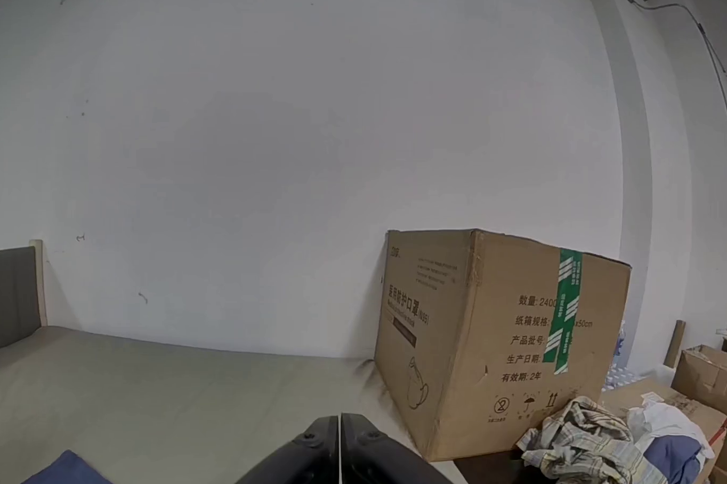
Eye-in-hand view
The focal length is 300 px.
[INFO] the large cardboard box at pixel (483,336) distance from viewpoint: 21.0 in
